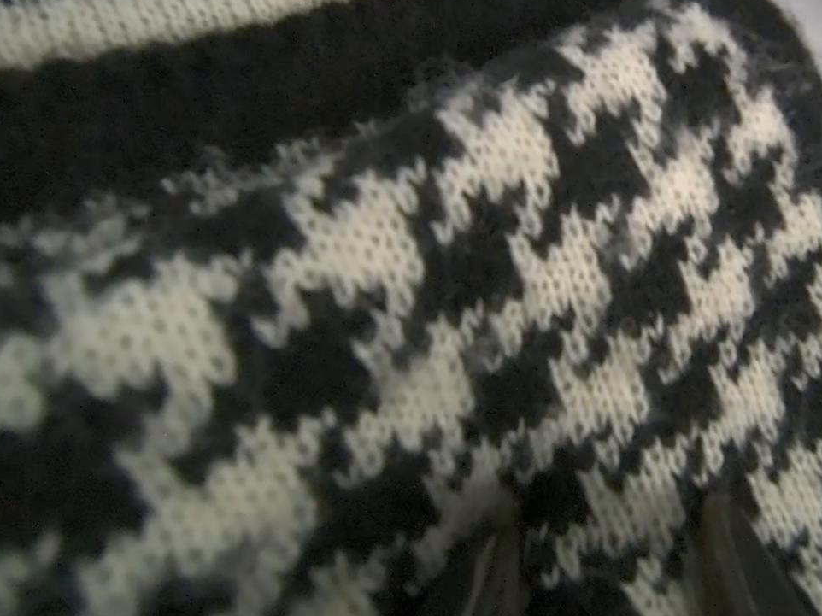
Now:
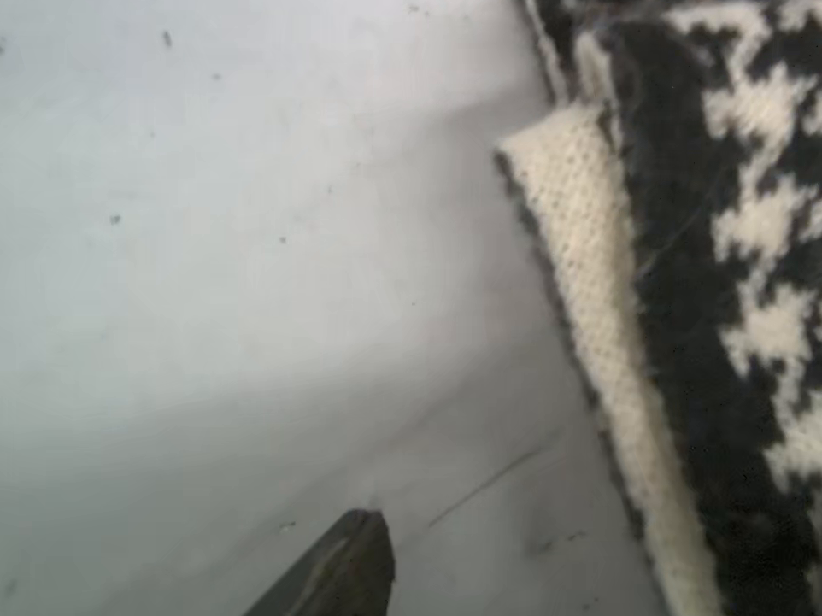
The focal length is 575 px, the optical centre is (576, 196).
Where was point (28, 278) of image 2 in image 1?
out of view
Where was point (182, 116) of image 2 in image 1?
out of view
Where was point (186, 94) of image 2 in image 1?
out of view
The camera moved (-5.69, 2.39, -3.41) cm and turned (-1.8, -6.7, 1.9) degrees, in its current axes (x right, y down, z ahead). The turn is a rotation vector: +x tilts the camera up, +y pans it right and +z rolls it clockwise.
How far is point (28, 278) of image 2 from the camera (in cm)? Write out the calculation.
Same point in image 1: out of view, so can't triangulate
Depth by eye ≈ 9.0 cm
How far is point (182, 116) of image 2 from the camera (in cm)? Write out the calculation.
Same point in image 1: out of view, so can't triangulate
Depth by eye ≈ 10.2 cm
